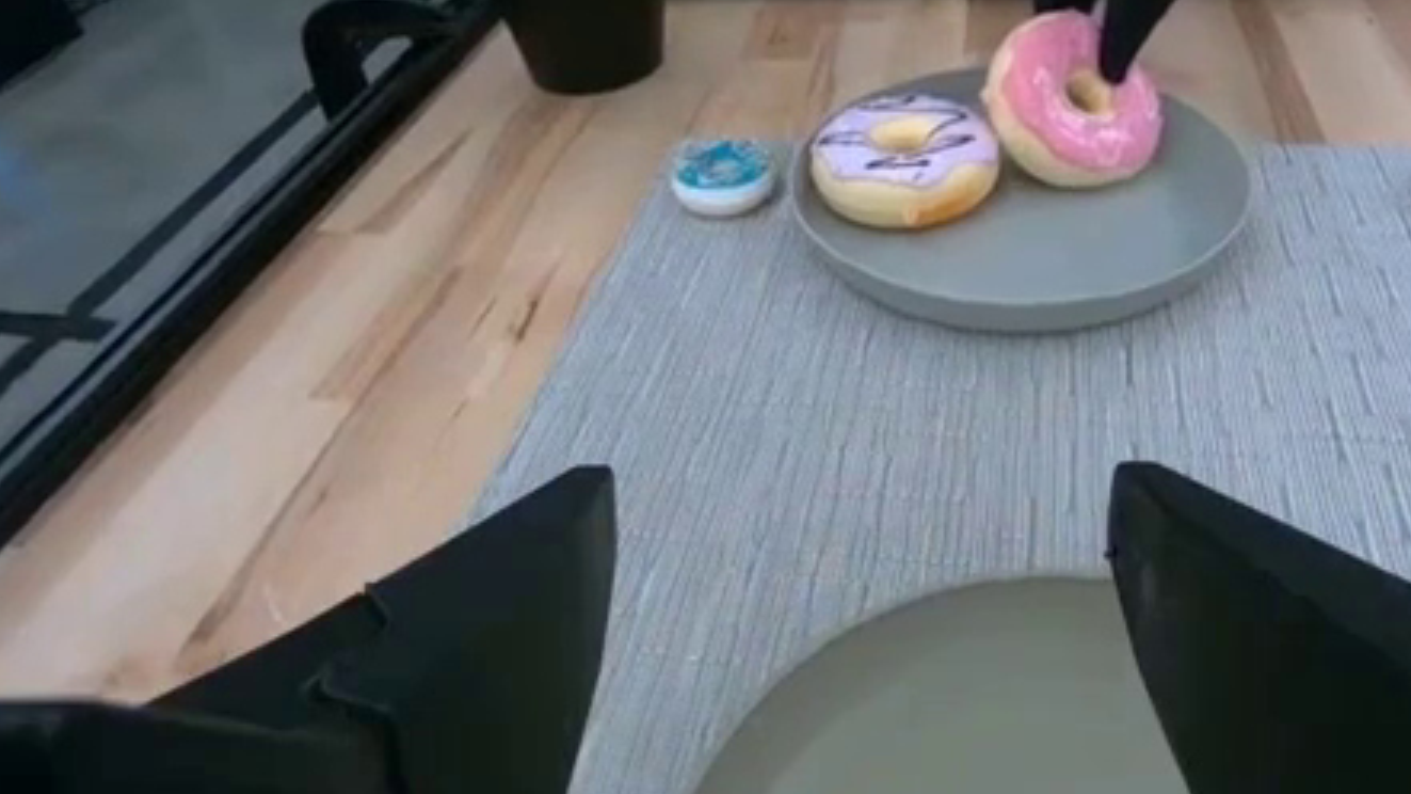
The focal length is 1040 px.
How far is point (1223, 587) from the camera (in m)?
0.082
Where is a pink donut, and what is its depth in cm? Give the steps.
Location: (1076, 123)
Edge pixels: (1004, 41), (1133, 170)
Apparent span = √((1133 - 1004)² + (170 - 41)²) = 182 px
Actual span ≈ 8.1 cm
Distance from the camera = focal length × actual span / apparent span = 1040 × 8.1 / 182 = 46.3 cm
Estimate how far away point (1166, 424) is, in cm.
35.5
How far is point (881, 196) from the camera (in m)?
0.440
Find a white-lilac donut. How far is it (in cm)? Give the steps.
Location: (907, 155)
Edge pixels: (811, 161), (999, 161)
Apparent span = 999 - 811 = 188 px
Actual span ≈ 8.2 cm
Distance from the camera = focal length × actual span / apparent span = 1040 × 8.2 / 188 = 45.4 cm
